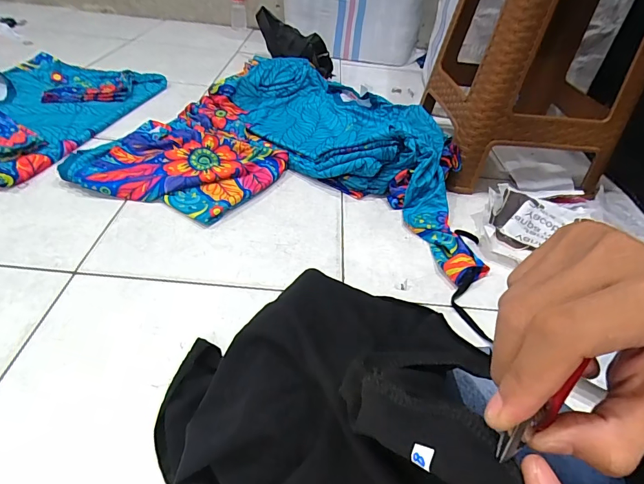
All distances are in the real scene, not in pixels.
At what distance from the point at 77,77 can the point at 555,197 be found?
4.003 feet

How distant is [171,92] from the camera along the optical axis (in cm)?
105.1

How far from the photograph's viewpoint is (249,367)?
1.056ft

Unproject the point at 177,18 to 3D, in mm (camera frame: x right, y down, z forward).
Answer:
(-616, -952, 1655)

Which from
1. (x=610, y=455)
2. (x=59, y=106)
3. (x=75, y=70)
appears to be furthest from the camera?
(x=75, y=70)

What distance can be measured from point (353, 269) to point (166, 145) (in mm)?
458

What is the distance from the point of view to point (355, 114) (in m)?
0.935

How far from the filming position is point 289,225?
69.4 centimetres

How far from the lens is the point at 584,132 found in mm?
768

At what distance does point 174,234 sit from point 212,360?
26.5 cm

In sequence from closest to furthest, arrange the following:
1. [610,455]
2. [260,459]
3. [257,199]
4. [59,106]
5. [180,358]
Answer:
1. [610,455]
2. [260,459]
3. [180,358]
4. [257,199]
5. [59,106]

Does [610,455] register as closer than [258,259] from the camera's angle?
Yes

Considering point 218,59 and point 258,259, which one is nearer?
point 258,259

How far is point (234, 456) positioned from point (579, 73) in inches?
47.51

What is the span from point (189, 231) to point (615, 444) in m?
0.617

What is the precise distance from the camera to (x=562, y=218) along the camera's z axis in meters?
0.739

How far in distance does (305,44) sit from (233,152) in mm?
593

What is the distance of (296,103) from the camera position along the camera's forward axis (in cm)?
100.1

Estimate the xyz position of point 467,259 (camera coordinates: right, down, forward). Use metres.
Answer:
(0.232, 0.028, 0.617)

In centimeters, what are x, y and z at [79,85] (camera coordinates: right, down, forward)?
(-63.1, -40.7, 101.1)

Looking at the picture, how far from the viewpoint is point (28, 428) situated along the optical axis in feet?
1.378

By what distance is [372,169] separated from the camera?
740mm

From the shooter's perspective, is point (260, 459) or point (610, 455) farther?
point (260, 459)
